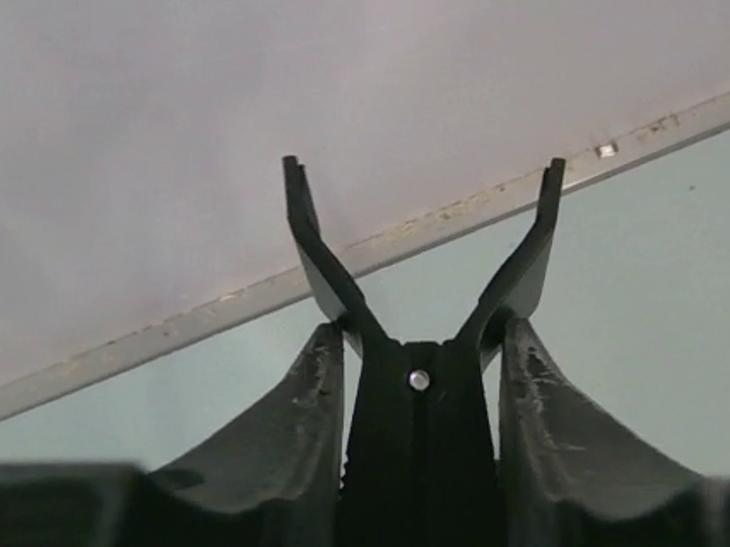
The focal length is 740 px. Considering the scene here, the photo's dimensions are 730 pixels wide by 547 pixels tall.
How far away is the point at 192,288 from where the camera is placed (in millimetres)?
476

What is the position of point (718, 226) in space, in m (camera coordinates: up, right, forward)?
(0.030, 0.229, 0.453)

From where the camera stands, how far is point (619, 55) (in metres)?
0.414

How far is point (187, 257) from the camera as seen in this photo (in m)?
0.446

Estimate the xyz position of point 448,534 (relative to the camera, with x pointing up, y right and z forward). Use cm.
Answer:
(-3.6, 1.2, 10.3)

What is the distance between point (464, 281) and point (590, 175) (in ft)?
0.381

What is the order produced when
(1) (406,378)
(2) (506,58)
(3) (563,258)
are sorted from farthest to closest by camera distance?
(3) (563,258) → (2) (506,58) → (1) (406,378)

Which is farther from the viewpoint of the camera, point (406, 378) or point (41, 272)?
point (41, 272)

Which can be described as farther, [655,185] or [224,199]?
[655,185]

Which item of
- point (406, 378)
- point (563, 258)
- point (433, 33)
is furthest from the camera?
point (563, 258)

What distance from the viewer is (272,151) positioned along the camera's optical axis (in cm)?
38.7

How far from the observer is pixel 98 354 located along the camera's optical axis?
49.8 centimetres

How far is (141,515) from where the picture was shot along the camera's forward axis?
0.034 metres

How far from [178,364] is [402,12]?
26.7 cm

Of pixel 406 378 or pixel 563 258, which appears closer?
pixel 406 378

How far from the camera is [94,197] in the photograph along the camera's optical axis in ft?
1.228

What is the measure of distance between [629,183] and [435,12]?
0.210 metres

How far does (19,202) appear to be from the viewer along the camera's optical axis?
0.360m

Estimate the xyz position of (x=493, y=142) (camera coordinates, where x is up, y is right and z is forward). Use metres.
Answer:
(0.081, 0.080, 0.448)

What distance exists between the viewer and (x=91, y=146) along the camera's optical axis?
34.2cm

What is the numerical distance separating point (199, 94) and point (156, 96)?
19mm

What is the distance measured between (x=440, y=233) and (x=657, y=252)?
14.1 cm

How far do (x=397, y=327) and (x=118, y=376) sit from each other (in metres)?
0.179
